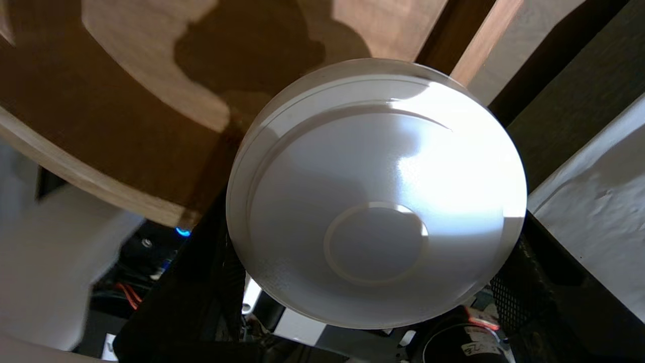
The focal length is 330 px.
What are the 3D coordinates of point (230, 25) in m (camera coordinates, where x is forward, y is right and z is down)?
(0.247, -0.070, -0.120)

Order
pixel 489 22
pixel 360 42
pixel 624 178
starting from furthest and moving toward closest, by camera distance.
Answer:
pixel 624 178, pixel 360 42, pixel 489 22

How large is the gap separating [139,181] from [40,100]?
0.242 ft

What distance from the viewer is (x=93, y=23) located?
25.1 centimetres

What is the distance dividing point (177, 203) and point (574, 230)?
50.8cm

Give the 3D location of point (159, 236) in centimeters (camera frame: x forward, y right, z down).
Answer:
(33.9, -16.9, 5.6)

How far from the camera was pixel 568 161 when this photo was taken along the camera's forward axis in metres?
0.51

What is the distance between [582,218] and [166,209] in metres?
0.52

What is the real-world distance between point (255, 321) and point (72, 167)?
0.27 meters

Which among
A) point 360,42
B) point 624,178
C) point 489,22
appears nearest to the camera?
point 489,22

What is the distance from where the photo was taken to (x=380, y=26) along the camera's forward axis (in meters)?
0.23

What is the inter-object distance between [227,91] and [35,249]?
171mm

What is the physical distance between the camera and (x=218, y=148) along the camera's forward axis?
10.93 inches

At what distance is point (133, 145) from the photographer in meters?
0.23

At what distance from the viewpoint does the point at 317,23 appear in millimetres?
240

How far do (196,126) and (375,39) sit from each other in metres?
0.17

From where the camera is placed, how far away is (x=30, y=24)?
8.07 inches

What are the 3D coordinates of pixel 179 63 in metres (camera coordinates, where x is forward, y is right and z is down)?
(0.266, -0.116, -0.097)

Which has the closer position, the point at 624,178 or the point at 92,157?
the point at 92,157

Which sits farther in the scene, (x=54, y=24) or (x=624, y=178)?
(x=624, y=178)

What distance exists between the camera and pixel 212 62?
26.3cm

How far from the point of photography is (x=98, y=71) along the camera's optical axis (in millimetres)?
247

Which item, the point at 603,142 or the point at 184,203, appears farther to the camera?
the point at 603,142
